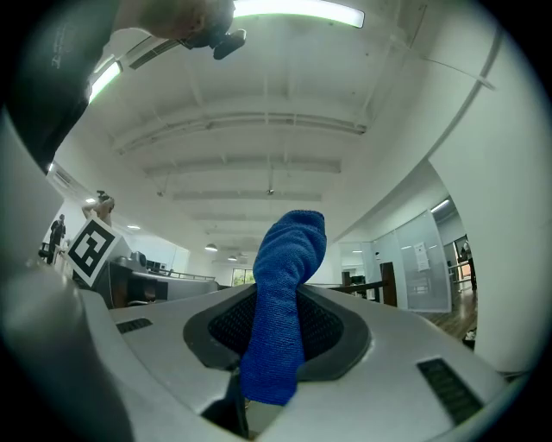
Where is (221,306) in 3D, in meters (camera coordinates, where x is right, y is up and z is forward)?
(-0.032, -0.050, 0.064)

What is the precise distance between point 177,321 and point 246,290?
2.03 inches

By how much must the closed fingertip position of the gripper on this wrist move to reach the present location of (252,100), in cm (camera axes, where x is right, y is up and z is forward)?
(-35.6, 180.3, 138.8)

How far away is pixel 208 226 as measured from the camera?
18.233 feet

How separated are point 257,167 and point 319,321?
3179mm

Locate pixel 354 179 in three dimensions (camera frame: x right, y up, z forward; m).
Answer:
(1.548, 0.828, 2.343)

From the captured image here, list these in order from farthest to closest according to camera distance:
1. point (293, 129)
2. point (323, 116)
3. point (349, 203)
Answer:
point (349, 203)
point (293, 129)
point (323, 116)

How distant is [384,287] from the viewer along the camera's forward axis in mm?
1414

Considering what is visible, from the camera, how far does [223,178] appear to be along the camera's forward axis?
11.239 feet

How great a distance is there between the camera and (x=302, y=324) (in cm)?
8.7

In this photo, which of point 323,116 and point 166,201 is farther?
point 166,201

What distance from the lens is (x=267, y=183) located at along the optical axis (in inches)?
144.17

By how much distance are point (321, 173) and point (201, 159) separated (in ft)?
10.035

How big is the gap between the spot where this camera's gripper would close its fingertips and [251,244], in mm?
6515

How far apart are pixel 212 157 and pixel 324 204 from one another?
11.249 ft

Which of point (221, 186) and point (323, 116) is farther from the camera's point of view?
point (221, 186)

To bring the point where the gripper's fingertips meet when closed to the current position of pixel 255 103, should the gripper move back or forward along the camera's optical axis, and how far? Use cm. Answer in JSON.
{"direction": "forward", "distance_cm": 142.9}

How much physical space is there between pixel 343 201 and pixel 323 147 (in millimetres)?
1293

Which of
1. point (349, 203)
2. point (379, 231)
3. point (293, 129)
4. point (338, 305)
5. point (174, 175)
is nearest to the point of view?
point (338, 305)

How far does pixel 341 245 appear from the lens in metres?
4.289

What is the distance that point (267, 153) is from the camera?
2692 mm

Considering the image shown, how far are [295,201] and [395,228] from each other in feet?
10.647

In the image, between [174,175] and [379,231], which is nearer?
[174,175]

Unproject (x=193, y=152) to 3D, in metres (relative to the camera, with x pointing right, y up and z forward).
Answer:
(-1.944, 1.581, 2.535)

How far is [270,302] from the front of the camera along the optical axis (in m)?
0.089

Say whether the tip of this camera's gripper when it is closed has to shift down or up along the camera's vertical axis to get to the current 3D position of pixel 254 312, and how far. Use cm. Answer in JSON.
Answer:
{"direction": "down", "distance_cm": 2.1}

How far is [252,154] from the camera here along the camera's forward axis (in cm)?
275.3
